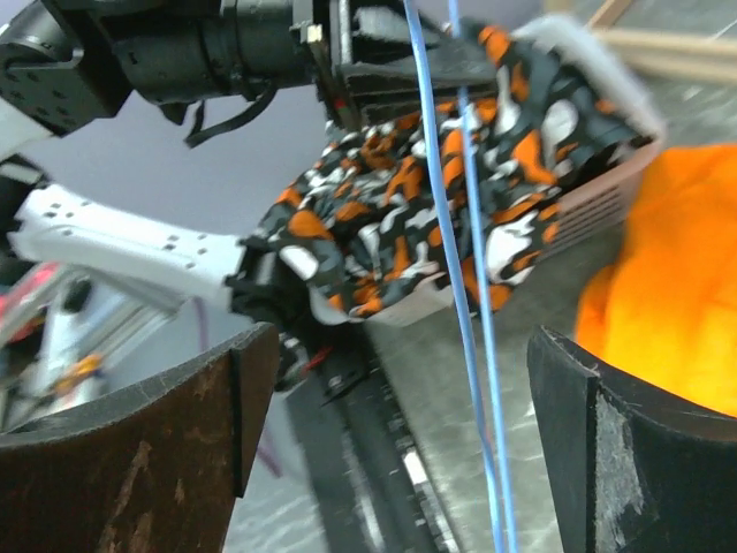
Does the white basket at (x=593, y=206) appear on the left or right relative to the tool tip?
Right
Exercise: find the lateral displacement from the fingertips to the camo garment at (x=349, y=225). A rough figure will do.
62 mm to the left
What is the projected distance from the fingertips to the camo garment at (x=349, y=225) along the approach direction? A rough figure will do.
About 251 mm
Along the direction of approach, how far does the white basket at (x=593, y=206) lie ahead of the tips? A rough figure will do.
About 243 mm
